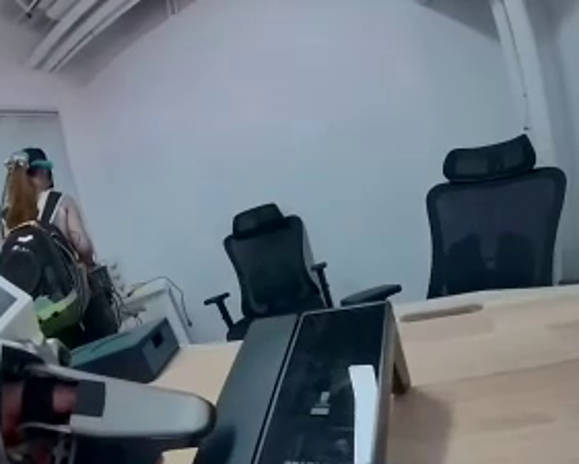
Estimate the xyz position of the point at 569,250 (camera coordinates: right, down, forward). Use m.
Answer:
(1.356, 0.014, 1.158)

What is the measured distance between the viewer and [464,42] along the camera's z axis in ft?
4.851

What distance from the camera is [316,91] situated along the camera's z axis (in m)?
1.824

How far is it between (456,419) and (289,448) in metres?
0.132

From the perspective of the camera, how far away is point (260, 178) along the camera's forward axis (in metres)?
2.011

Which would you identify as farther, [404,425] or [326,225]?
[326,225]

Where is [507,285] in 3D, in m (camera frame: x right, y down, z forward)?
(0.680, 0.141, 0.814)

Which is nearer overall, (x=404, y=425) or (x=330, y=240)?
(x=404, y=425)

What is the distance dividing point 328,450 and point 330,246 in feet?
5.865

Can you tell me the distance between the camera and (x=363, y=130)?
1747mm

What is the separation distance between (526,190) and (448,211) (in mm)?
288

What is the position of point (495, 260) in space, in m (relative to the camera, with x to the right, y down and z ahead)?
(0.660, 0.067, 0.867)

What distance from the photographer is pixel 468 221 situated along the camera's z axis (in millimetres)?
982

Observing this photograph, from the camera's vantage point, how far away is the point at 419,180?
5.448 ft

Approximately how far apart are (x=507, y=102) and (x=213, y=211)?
1.888m

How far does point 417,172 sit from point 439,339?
152.7cm

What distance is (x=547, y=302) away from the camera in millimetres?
297

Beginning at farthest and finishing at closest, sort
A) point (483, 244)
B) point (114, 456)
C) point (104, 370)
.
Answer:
point (483, 244), point (104, 370), point (114, 456)

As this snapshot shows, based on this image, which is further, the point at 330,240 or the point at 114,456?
the point at 330,240

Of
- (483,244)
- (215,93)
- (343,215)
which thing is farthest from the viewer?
(215,93)

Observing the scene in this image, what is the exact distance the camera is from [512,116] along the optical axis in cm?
142.3

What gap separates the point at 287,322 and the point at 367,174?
1.646 meters

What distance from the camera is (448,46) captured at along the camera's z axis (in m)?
1.517
